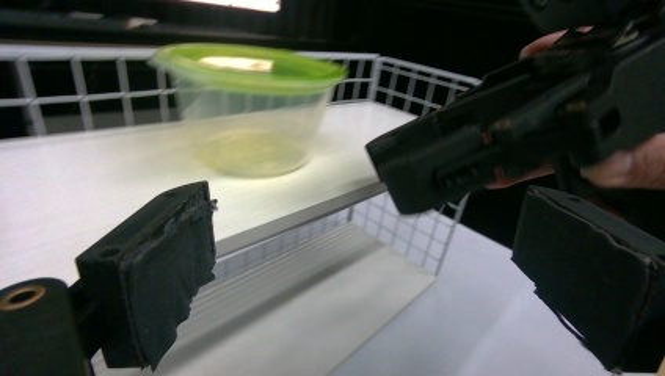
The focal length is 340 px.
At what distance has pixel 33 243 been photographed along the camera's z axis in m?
0.132

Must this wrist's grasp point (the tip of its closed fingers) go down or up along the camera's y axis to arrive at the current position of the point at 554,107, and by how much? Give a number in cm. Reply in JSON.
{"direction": "up", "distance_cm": 3.8}

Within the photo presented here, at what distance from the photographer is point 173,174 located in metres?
0.196

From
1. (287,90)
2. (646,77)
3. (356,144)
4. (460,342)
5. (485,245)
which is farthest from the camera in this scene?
(485,245)

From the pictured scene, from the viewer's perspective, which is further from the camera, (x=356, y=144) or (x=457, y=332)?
(x=457, y=332)

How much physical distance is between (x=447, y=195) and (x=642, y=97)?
0.246 feet

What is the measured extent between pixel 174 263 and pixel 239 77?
0.116m

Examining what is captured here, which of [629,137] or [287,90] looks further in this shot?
[287,90]

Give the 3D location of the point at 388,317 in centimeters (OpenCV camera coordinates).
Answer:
(5.9, 13.8, 36.4)

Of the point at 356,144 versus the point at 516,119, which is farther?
the point at 356,144

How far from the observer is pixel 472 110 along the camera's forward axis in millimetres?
179

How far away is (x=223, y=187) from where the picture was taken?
0.189 m

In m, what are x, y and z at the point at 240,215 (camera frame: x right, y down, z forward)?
(-0.045, 0.013, 0.167)

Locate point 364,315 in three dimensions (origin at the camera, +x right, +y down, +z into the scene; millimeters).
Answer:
(34, 135, 361)

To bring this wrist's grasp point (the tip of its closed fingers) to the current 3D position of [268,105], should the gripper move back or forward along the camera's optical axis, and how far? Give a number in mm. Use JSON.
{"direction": "forward", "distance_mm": 68}

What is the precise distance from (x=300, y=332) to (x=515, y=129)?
11.06 inches

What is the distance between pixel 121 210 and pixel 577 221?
0.176 m

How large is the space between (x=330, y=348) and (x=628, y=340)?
0.290 metres

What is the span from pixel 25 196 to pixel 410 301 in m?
0.350

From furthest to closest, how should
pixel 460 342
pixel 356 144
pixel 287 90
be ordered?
pixel 460 342
pixel 356 144
pixel 287 90

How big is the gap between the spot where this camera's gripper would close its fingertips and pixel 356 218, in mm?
433

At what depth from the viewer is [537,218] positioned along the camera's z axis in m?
0.088

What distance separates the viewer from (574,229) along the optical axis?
0.254ft

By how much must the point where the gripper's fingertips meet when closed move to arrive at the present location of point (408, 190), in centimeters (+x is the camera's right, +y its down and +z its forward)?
(2.1, -0.7, 2.5)

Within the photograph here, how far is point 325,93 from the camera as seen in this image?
202 mm

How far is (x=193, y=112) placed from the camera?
18.5 cm

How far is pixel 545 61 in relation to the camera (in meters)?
0.165
